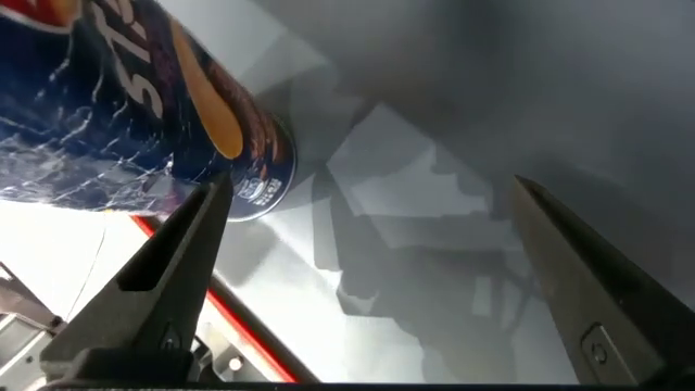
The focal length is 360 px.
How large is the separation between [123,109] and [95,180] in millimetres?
24

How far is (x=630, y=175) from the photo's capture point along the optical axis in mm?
199

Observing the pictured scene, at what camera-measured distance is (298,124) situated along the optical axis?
226 mm

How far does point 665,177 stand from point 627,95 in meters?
0.052

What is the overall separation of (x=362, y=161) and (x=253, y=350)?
0.127m

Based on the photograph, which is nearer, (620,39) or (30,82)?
(30,82)

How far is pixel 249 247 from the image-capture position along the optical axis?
8.36 inches

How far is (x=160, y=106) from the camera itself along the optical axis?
0.324 ft

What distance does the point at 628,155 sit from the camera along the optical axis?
0.202 meters

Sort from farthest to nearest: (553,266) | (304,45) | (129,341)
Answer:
(304,45) > (553,266) > (129,341)

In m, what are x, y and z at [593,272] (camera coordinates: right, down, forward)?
(0.056, 0.017, 0.079)

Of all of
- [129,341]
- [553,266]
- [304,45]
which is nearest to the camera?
[129,341]

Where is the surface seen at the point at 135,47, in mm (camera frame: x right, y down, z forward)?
(-54, -38, 90)

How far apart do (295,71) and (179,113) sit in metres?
0.140

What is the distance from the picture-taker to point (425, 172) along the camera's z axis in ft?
0.696

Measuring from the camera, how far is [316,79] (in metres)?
0.231

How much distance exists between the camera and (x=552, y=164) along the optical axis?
0.674 feet

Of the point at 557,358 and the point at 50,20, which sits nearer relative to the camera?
the point at 50,20

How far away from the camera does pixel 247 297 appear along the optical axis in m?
0.206

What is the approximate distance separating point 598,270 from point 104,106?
120mm

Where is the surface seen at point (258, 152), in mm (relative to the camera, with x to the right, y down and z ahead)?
(-40, -20, 164)

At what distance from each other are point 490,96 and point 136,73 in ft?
0.638

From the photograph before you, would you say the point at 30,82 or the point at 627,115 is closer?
the point at 30,82
